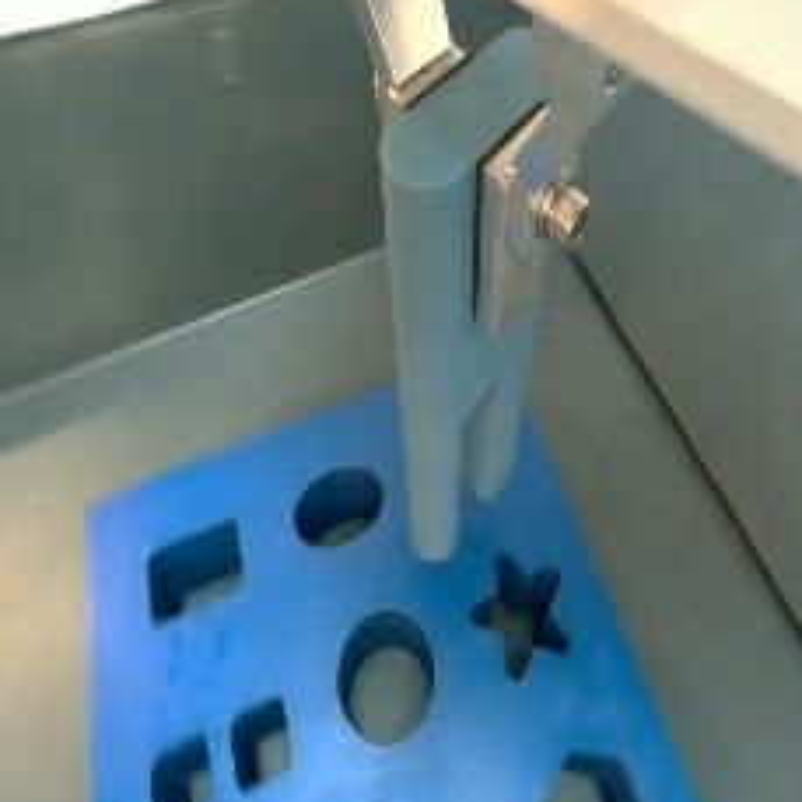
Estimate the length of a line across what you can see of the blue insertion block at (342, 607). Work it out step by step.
Real size ≈ 24.0 cm
Endpoints: (92, 607), (611, 607)
Size in the image = 611 − 92 = 519 px
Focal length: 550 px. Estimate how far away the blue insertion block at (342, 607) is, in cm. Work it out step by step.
Distance = focal length × real size ÷ size in the image = 550 × 24.0 ÷ 519 = 25.4 cm
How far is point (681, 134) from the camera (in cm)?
36.9
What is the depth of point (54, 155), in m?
0.302
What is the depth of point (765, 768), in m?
0.273
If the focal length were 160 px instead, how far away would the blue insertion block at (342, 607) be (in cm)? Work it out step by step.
Distance = focal length × real size ÷ size in the image = 160 × 24.0 ÷ 519 = 7.4 cm
